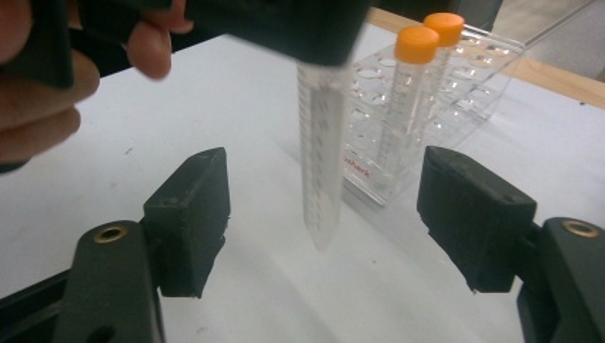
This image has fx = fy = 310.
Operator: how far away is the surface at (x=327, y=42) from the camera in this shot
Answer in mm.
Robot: ~72 millimeters
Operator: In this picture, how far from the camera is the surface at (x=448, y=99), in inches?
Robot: ~8.2 inches
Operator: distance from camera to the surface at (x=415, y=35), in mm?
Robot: ~155 millimeters
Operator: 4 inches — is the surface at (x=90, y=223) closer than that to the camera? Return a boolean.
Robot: false
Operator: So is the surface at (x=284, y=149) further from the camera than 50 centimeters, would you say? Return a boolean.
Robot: false
